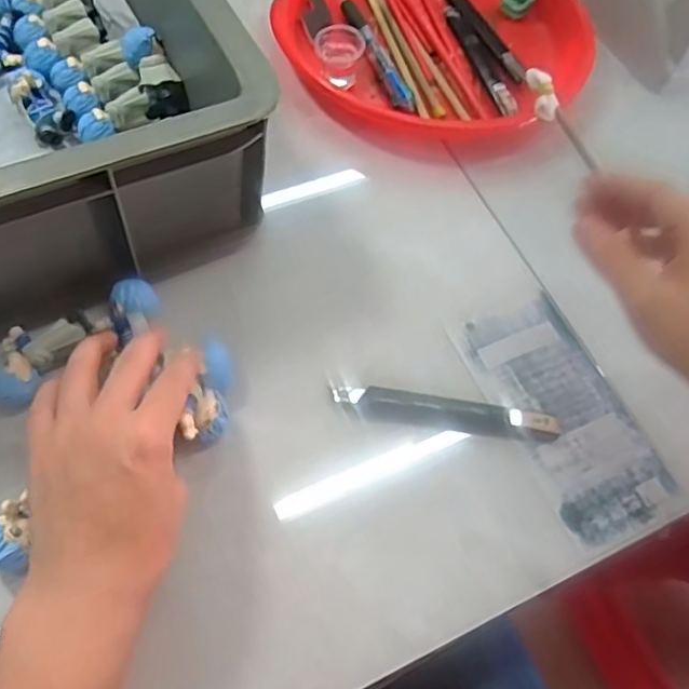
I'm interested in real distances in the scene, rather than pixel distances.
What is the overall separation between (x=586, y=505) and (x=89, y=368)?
287 mm

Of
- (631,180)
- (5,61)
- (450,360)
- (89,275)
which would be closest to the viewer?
(631,180)

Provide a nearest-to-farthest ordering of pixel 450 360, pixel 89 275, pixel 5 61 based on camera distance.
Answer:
pixel 89 275
pixel 450 360
pixel 5 61

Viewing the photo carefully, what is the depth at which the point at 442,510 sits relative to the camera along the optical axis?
0.376 meters

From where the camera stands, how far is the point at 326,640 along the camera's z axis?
33.5 cm

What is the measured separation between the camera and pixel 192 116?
0.318 m

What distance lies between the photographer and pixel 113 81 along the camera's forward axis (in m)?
0.447

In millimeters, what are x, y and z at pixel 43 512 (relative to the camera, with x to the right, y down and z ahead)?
(-127, 71, 271)

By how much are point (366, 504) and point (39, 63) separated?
38.5 centimetres

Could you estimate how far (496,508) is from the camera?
38.1 centimetres

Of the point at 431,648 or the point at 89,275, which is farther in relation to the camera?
the point at 89,275

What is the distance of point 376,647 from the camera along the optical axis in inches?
13.31

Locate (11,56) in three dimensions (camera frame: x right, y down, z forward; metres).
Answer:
(-0.249, -0.215, 0.462)

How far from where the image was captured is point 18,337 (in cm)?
36.5

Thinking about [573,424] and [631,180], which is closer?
[631,180]

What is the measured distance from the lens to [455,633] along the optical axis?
34.7cm

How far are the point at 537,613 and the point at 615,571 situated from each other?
0.700 feet

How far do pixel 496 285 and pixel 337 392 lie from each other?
0.466 feet

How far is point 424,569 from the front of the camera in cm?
36.0

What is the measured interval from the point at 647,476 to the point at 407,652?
0.179 meters

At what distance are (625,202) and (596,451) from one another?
15.1 cm

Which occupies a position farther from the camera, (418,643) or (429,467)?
(429,467)

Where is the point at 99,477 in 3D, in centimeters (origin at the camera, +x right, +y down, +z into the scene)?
(-10.3, 5.6, 27.1)
